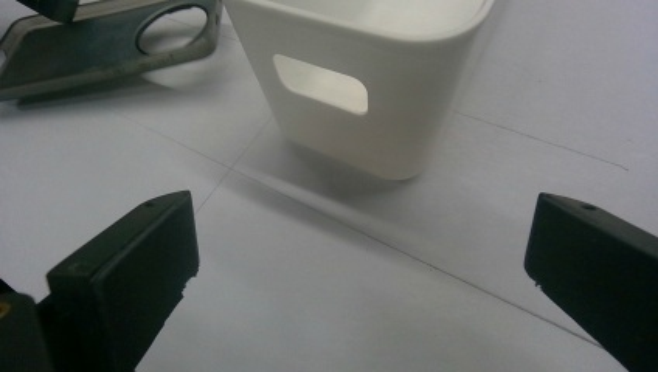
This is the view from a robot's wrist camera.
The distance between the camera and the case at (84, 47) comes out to 245 mm.
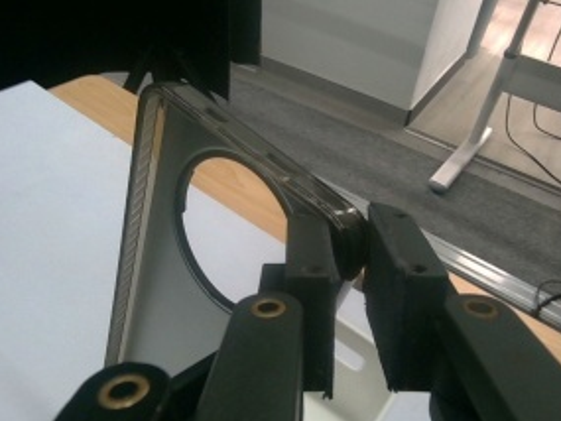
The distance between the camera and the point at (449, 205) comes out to 1485 mm.
